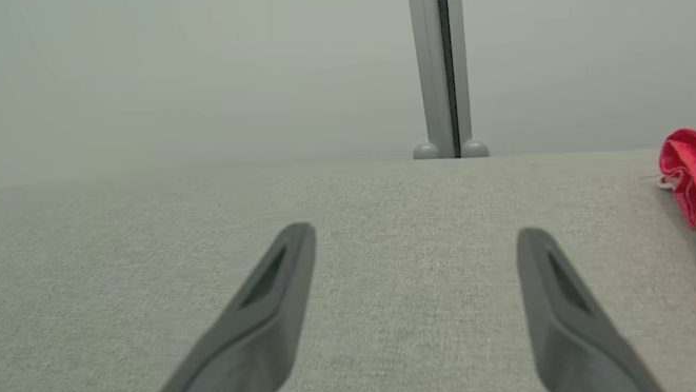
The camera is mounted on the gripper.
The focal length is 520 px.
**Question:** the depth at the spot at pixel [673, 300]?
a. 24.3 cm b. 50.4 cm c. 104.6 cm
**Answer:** a. 24.3 cm

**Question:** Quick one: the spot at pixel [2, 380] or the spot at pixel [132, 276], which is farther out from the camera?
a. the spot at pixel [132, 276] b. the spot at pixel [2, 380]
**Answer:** a. the spot at pixel [132, 276]

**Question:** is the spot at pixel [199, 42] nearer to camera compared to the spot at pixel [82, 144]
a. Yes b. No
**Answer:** a. Yes

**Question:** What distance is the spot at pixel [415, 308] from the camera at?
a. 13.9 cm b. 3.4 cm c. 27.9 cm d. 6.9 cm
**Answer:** c. 27.9 cm

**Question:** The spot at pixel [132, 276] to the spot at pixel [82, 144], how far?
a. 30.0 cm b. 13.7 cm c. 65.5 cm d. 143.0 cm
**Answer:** c. 65.5 cm

